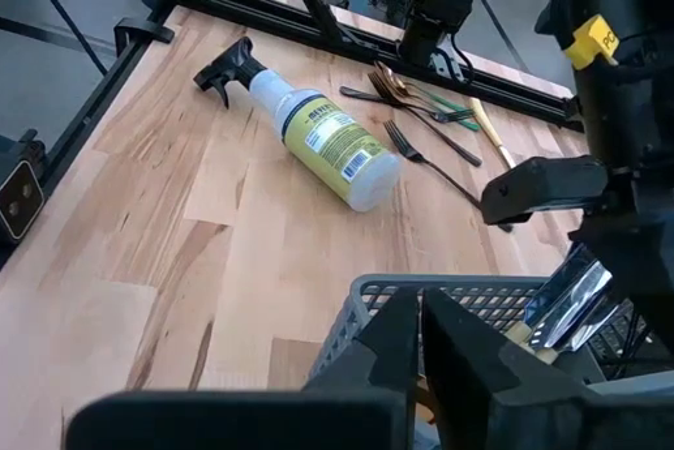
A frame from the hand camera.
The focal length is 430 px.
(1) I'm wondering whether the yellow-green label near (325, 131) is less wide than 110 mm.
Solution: Yes
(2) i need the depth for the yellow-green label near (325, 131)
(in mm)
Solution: Estimated at 410 mm.
